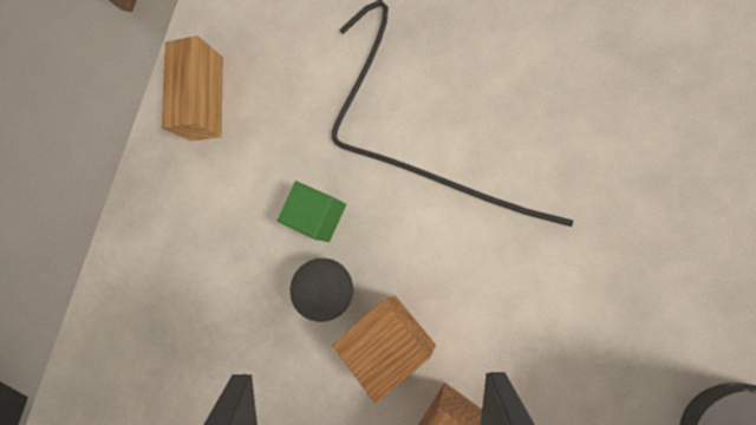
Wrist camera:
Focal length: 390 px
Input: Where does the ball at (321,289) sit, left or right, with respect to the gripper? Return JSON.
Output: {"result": "left"}
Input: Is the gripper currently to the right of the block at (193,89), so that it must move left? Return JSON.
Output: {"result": true}
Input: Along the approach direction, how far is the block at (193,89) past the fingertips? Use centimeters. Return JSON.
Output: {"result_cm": 21.8}
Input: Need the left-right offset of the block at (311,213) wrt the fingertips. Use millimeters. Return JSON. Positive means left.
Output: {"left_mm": 39}
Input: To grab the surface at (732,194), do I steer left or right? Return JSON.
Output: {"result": "right"}
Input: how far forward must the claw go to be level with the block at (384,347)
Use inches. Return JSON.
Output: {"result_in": 3.7}
